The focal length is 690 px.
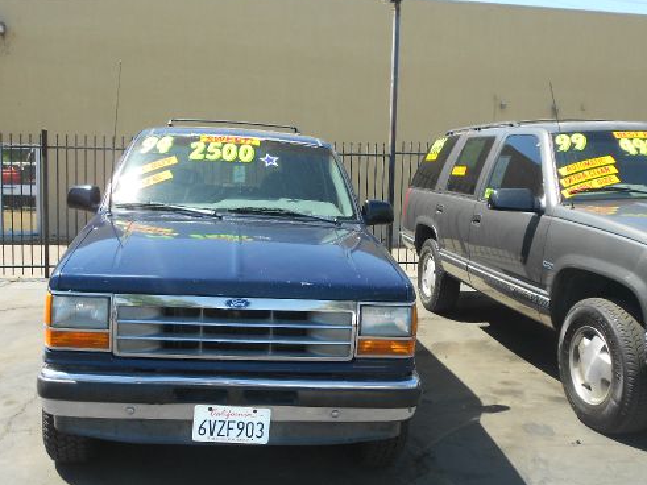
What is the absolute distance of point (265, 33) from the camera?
15.3 meters

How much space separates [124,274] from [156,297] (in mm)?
179

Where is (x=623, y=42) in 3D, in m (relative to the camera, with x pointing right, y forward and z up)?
(7.31, 17.24, 4.87)

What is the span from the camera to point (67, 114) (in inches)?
576

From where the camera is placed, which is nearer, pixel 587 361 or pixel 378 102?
pixel 587 361

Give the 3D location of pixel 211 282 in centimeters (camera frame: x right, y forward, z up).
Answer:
(-50, 308, -18)

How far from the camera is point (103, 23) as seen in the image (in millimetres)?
14549

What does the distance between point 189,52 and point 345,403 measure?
43.2 ft

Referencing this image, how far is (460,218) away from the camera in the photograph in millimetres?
6541

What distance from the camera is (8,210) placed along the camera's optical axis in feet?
47.7

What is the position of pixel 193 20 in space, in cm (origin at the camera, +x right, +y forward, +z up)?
(-284, 1492, 483)

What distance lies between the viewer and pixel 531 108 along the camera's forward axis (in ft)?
55.3

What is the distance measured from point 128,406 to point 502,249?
3.59 m

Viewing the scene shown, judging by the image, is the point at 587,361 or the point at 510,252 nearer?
the point at 587,361

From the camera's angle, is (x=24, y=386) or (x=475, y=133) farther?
(x=475, y=133)

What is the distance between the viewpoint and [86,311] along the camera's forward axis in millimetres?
3041

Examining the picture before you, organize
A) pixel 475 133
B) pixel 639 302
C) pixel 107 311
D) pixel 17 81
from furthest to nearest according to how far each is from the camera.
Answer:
pixel 17 81 > pixel 475 133 > pixel 639 302 > pixel 107 311

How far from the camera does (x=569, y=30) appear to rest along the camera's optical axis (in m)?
16.8

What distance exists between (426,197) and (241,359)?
4.74m

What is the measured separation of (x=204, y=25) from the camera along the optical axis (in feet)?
49.1

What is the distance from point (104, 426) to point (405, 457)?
1799 millimetres

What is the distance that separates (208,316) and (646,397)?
263 centimetres

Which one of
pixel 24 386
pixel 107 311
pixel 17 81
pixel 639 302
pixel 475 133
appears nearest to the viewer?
pixel 107 311
